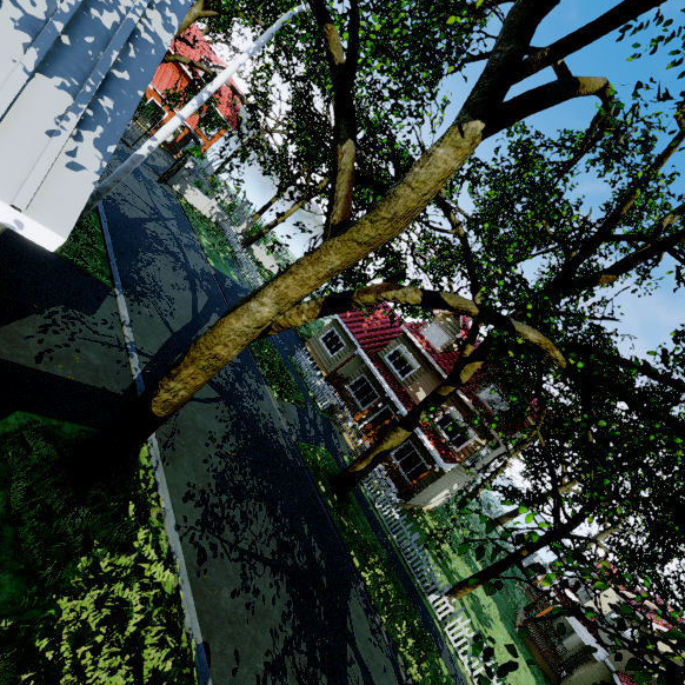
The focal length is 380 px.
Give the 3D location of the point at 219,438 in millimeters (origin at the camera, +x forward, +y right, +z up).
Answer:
(10367, -3393, -2630)

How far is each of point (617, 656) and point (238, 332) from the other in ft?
21.7

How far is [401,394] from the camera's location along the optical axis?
826 inches

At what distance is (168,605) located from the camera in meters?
6.02

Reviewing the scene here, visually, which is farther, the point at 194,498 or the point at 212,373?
the point at 194,498

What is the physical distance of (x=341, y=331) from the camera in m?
26.8

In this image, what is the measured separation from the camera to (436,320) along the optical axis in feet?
75.5

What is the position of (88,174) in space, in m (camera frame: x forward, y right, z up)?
(3.98, -2.74, 1.81)

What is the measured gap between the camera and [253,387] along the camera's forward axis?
1478 centimetres

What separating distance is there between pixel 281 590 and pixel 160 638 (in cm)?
345

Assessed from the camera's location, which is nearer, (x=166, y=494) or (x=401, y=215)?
(x=401, y=215)

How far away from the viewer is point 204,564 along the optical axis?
7.13 metres

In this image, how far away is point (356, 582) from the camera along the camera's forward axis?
11.5 meters

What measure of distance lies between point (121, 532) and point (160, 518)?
0.94 metres

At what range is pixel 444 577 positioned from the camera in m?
18.1

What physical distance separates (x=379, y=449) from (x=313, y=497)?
309 cm

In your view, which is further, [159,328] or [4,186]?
[159,328]

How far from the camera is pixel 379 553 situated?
14039mm

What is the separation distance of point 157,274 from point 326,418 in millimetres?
10636

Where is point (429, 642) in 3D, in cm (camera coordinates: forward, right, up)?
(1261, 283, -982)

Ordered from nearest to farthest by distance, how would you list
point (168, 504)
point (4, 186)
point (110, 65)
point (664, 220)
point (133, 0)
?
point (4, 186), point (110, 65), point (133, 0), point (168, 504), point (664, 220)

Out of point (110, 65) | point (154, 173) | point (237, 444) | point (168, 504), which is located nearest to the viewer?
point (110, 65)

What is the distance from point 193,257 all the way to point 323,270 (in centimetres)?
1708
